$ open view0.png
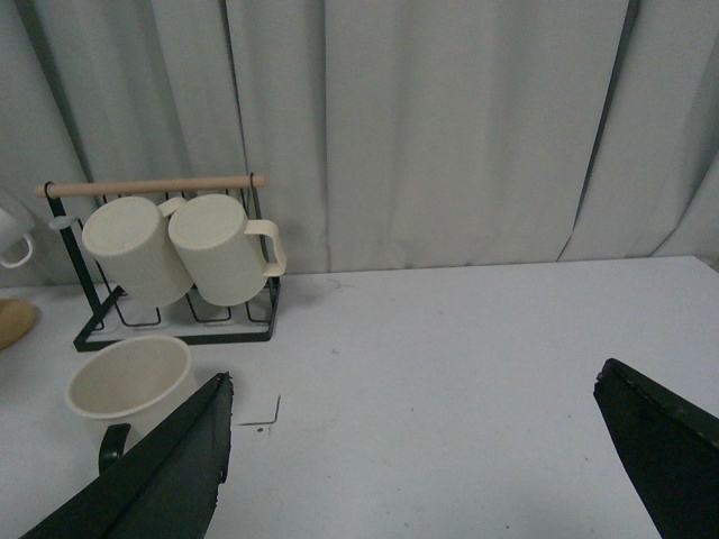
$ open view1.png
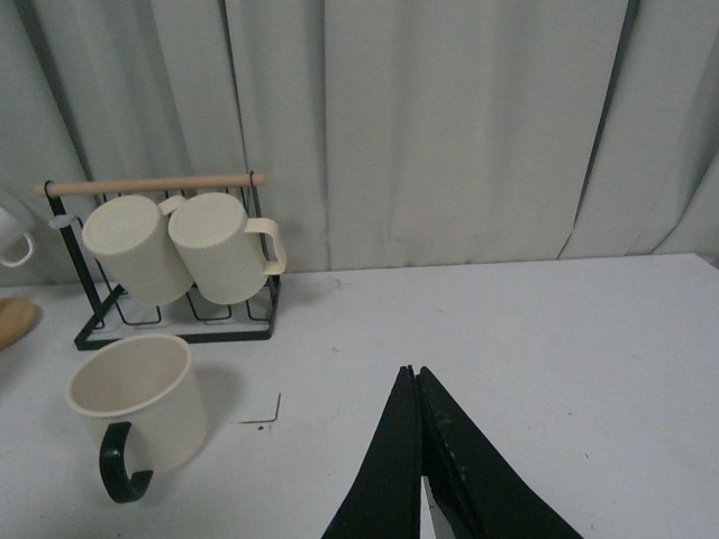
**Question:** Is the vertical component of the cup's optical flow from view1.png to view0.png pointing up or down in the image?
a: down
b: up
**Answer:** b

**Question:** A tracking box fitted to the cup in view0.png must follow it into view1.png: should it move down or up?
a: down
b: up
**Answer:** a

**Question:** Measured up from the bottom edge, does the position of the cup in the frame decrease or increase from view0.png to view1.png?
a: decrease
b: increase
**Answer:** a

